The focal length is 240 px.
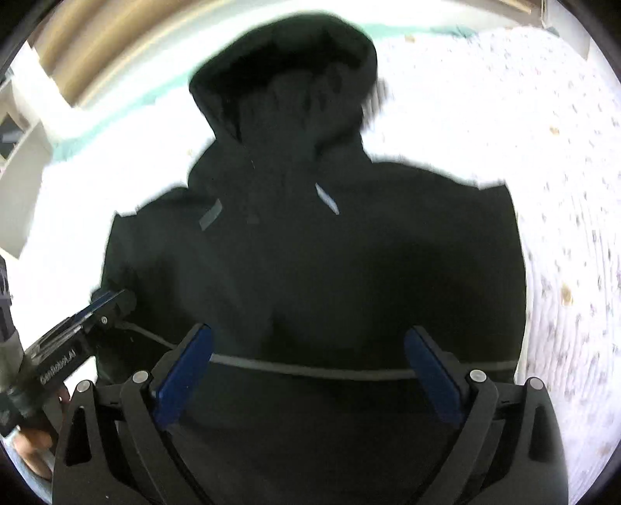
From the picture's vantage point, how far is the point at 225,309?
0.606 ft

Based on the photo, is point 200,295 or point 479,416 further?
point 200,295

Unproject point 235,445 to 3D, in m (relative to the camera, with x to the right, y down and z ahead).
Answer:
(-0.056, 0.139, 0.139)

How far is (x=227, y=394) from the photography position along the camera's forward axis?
0.158 meters

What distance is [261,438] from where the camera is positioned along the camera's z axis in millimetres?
140

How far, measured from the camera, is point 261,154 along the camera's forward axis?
245 millimetres

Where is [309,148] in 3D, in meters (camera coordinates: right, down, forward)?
(0.001, -0.119, 0.231)

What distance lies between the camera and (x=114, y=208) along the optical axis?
0.913 feet

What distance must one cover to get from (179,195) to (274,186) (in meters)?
0.114

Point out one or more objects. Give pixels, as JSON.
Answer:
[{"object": "white speckled bedspread", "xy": [505, 117]}]

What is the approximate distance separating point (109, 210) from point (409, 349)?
42.2 cm

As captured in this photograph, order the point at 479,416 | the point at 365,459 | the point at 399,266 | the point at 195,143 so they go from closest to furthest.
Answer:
the point at 479,416
the point at 365,459
the point at 399,266
the point at 195,143

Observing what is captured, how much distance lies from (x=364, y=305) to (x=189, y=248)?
0.551 ft

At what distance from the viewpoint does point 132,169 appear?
0.315 metres

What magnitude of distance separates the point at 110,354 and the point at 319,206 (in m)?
0.248

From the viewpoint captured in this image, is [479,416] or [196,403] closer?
[479,416]

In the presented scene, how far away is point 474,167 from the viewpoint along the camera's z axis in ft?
0.705

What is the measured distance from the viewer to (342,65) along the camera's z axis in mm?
247
